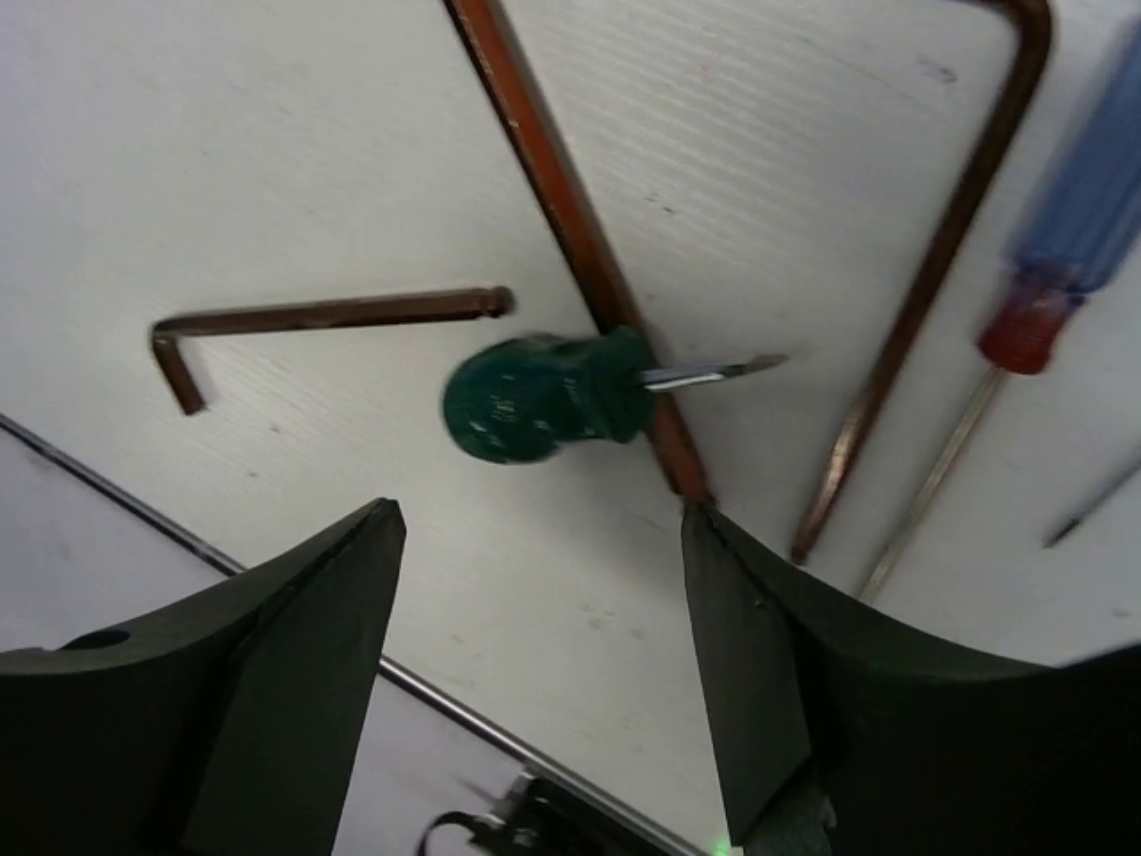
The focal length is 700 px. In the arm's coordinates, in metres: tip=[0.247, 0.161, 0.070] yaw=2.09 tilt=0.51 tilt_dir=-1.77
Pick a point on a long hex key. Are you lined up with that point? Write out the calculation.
Long hex key: pixel (466, 304)
Spot straight below the gripper: (594, 443)
Error right in the picture ≈ -0.049 m
Error up in the picture ≈ 0.020 m
Picture right, in the arm's axes = (cos(yaw), sin(yaw)) = (cos(2.09), sin(2.09)) = (-0.496, 0.868)
Picture up, in the arm's axes = (-sin(yaw), cos(yaw)) = (-0.868, -0.496)
Move = error right · picture right + error up · picture up = -0.049 · (-0.496, 0.868) + 0.020 · (-0.868, -0.496) = (0.007, -0.052) m
New position = tip + move = (0.247, 0.161) + (0.007, -0.052) = (0.254, 0.109) m
Length of the move = √(0.007² + (-0.052)²) = 0.052 m
Lined up (within 0.02 m)? 0.052 ≥ 0.02, so no
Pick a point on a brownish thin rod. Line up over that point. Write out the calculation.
Brownish thin rod: pixel (874, 396)
Spot straight below the gripper: (594, 443)
Error right in the picture ≈ 0.062 m
Error up in the picture ≈ 0.013 m
Picture right, in the arm's axes = (cos(yaw), sin(yaw)) = (cos(2.09), sin(2.09)) = (-0.496, 0.868)
Picture up, in the arm's axes = (-sin(yaw), cos(yaw)) = (-0.868, -0.496)
Move = error right · picture right + error up · picture up = 0.062 · (-0.496, 0.868) + 0.013 · (-0.868, -0.496) = (-0.042, 0.047) m
New position = tip + move = (0.247, 0.161) + (-0.042, 0.047) = (0.205, 0.208) m
Length of the move = √((-0.042)² + 0.047²) = 0.063 m
Lined up to begin with (within 0.02 m)? 0.063 ≥ 0.02, so no
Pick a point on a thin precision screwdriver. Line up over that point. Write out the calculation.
Thin precision screwdriver: pixel (1083, 230)
Spot straight below the gripper: (594, 443)
Error right in the picture ≈ 0.090 m
Error up in the picture ≈ 0.058 m
Picture right, in the arm's axes = (cos(yaw), sin(yaw)) = (cos(2.09), sin(2.09)) = (-0.496, 0.868)
Picture up, in the arm's axes = (-sin(yaw), cos(yaw)) = (-0.868, -0.496)
Move = error right · picture right + error up · picture up = 0.090 · (-0.496, 0.868) + 0.058 · (-0.868, -0.496) = (-0.095, 0.049) m
New position = tip + move = (0.247, 0.161) + (-0.095, 0.049) = (0.152, 0.210) m
Length of the move = √((-0.095)² + 0.049²) = 0.107 m
Lined up to begin with (within 0.02 m)? 0.107 ≥ 0.02, so no
